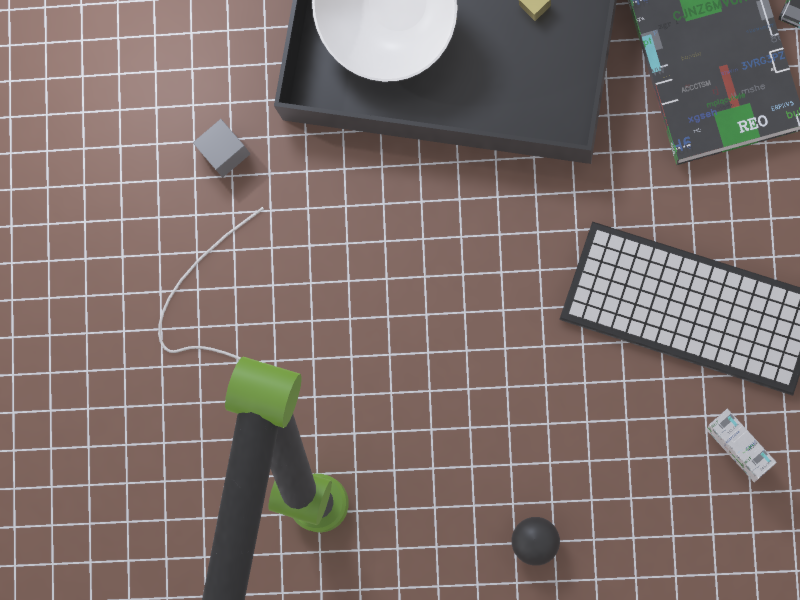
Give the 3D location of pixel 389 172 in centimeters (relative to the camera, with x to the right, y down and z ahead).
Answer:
(-1.3, -16.3, 256.7)

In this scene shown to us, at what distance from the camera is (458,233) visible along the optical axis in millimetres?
2546

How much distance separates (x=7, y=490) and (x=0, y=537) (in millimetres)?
60

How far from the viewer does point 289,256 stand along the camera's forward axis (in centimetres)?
256.3

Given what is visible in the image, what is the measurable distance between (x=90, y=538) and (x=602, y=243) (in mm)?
742

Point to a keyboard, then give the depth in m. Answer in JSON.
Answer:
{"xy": [687, 307], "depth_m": 2.487}

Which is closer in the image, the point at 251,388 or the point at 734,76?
the point at 251,388

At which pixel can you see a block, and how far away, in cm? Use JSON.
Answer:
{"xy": [221, 148], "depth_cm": 254.4}

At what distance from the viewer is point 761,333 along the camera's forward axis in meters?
2.473

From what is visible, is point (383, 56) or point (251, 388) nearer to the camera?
point (251, 388)

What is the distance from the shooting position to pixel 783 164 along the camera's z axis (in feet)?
8.268

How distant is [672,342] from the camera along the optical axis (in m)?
2.485

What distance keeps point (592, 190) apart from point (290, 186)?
385 mm

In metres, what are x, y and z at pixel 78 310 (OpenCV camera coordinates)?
(-0.412, 0.013, 2.578)

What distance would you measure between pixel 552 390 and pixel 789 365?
0.292 meters

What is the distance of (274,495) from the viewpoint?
2314 mm

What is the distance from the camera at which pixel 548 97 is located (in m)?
2.559

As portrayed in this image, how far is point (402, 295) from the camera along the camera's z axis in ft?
8.336
